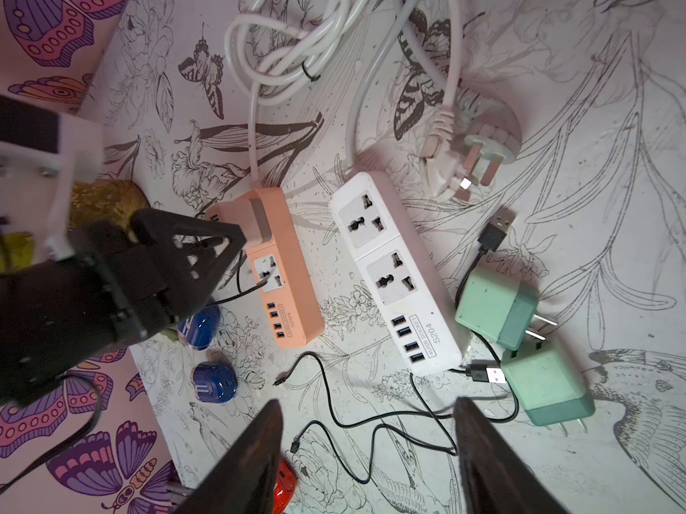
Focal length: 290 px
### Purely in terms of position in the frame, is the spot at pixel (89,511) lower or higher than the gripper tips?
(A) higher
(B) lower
(B)

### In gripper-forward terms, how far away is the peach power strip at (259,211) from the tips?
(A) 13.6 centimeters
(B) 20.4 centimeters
(B)

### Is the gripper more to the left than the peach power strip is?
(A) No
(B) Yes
(A)

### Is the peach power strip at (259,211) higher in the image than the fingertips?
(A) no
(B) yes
(B)

